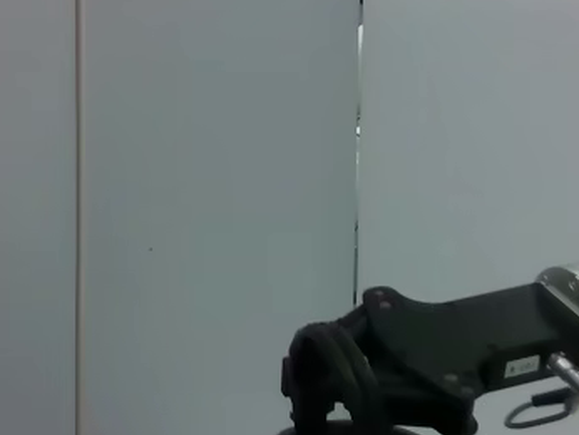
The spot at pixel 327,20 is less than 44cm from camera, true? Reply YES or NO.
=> NO
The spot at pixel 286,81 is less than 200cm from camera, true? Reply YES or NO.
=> YES
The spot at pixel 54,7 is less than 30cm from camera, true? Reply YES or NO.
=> NO
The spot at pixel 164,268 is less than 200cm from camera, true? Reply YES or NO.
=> YES
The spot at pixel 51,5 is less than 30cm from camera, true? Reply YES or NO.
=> NO
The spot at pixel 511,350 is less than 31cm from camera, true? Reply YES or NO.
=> NO
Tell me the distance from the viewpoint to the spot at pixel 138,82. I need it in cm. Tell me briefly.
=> The distance between the lens and the spot at pixel 138,82 is 73.9cm.
